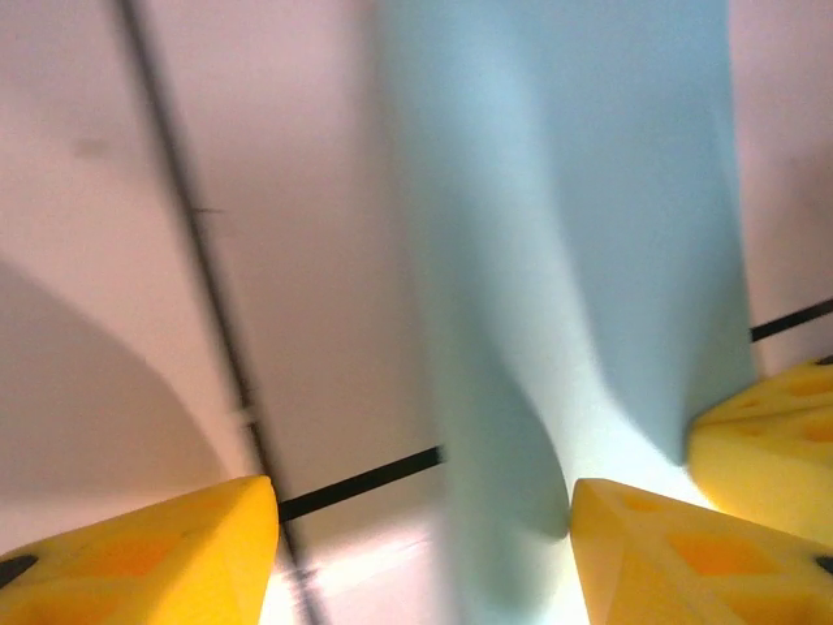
<question>How far forward is the paper at <573, 235>, measured from the fingertips along where the gripper points? Use meters.</question>
<answer>0.042 meters</answer>
<question>My hand camera: how far up or down to the paper at <573, 235> from my aim? Use meters.</question>
<answer>up: 0.037 meters</answer>
<question>how much to nudge the hand left or right for the paper at <573, 235>
Use meters.</question>
<answer>right: 0.034 meters</answer>
